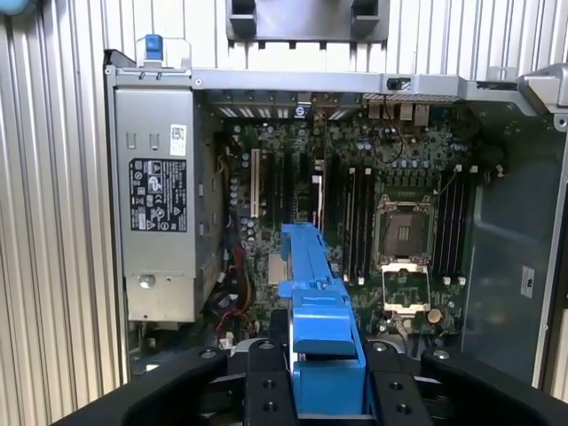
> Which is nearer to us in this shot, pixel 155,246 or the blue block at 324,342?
The closer one is the blue block at 324,342.
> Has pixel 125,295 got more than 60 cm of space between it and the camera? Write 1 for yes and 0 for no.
0
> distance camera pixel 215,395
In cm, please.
Around 10.8 cm.
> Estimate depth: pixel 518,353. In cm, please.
That's 37.1 cm.
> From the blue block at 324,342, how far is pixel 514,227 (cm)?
~37.3 cm
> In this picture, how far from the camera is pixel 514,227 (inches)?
I'd say 15.4 in.
